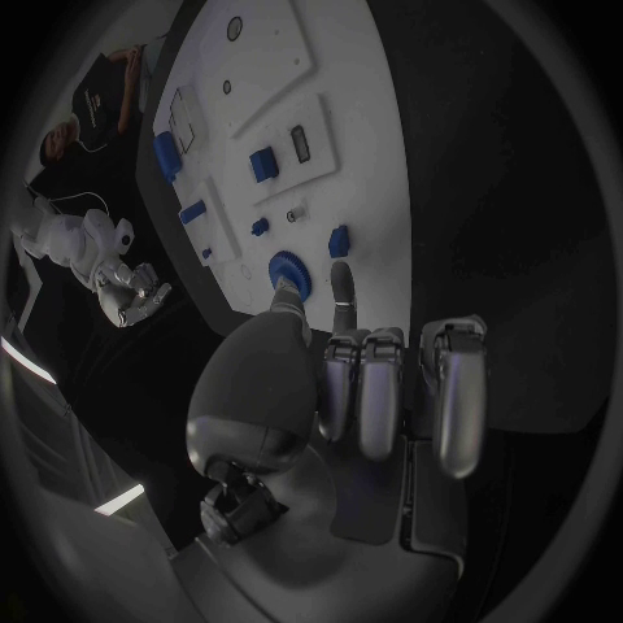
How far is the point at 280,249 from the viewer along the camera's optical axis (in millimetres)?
213

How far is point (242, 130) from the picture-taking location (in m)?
0.13

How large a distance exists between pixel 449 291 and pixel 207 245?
0.35m

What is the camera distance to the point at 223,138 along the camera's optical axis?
152 mm

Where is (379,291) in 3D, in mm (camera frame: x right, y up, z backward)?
(67, 17, -173)

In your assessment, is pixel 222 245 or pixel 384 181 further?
pixel 222 245

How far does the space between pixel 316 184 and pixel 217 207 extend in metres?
0.16

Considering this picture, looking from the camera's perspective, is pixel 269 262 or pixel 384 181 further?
pixel 269 262

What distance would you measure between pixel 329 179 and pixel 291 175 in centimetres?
3.4

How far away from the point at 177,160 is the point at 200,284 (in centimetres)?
32.1

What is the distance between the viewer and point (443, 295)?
140 mm

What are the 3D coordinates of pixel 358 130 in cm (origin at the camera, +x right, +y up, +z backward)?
(3.3, 10.7, -10.1)

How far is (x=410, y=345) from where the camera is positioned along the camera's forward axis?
191mm

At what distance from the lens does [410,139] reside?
9.1 centimetres

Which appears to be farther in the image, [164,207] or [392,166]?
[164,207]

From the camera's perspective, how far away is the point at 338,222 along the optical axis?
15.4cm

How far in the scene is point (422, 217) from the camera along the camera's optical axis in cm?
11.8
